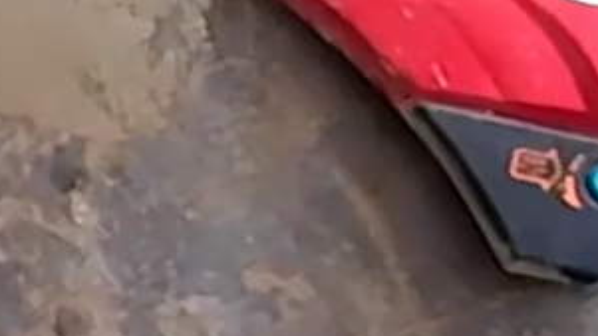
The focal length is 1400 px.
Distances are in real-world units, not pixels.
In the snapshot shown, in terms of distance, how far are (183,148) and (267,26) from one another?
0.096 meters

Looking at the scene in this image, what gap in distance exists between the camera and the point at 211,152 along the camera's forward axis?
2.847 ft

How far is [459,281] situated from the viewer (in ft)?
2.784

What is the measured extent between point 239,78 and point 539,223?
21.0 cm

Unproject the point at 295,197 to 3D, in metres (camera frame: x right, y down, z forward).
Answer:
(-0.002, 0.018, 0.873)

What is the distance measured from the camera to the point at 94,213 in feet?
2.814

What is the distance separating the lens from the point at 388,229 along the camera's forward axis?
861mm

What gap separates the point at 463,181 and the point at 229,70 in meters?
0.165

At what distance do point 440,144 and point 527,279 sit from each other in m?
0.096

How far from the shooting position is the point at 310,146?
0.877 m

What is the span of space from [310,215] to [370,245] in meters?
0.041

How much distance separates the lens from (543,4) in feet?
2.774

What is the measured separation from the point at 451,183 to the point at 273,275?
0.401 ft

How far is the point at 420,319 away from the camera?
847 millimetres

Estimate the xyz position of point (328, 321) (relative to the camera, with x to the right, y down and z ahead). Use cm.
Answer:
(1.8, 9.2, 85.2)

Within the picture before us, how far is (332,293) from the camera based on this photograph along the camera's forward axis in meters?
0.857

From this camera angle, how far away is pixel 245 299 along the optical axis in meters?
0.850

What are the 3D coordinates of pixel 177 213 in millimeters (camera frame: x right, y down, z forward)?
(-74, 28, 865)
